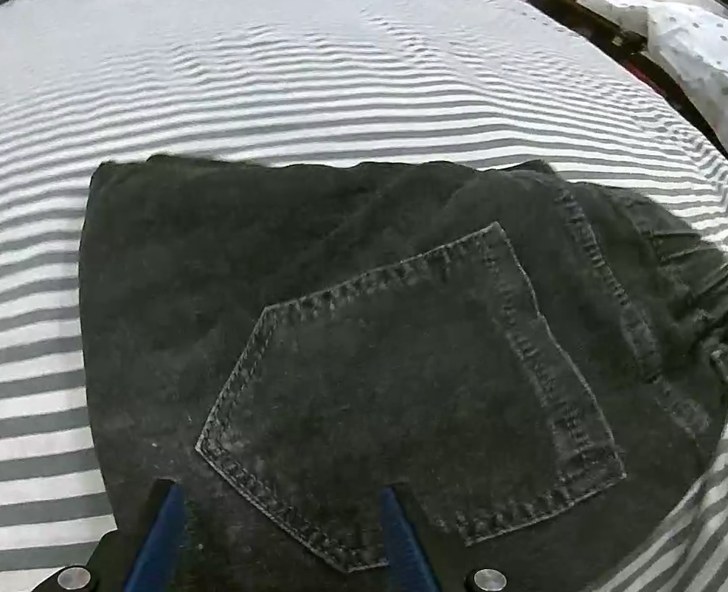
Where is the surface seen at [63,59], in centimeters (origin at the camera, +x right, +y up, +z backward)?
(-27.4, 25.1, -33.2)

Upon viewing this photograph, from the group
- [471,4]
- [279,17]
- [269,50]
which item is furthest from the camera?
[471,4]

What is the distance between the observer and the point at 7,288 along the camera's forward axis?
0.164 meters

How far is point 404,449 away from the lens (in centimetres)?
14.8

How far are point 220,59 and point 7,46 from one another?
0.322 meters

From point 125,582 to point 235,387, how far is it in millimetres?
89

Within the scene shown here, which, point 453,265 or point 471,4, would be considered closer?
point 453,265

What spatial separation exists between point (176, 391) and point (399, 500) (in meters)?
0.086

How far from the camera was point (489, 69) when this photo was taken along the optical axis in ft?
1.452

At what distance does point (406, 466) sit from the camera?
0.145m

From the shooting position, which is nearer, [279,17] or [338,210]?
[338,210]

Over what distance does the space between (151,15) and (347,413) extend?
1.712 ft

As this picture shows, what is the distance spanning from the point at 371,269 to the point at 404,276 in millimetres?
14

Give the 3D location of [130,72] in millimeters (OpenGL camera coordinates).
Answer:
(-182, 198, -314)

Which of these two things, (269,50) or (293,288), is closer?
(293,288)

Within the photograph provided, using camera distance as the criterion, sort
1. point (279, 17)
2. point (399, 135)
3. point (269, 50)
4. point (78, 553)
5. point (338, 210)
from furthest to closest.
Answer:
1. point (279, 17)
2. point (269, 50)
3. point (399, 135)
4. point (338, 210)
5. point (78, 553)

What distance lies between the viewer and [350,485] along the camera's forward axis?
0.449ft

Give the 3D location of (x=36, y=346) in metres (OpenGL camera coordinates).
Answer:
(-0.133, -0.016, -0.150)

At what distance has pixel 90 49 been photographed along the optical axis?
0.348 metres

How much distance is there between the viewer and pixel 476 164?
0.295m

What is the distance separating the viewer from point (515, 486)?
148 millimetres

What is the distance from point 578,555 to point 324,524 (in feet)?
0.328

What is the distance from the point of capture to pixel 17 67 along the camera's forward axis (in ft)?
1.055
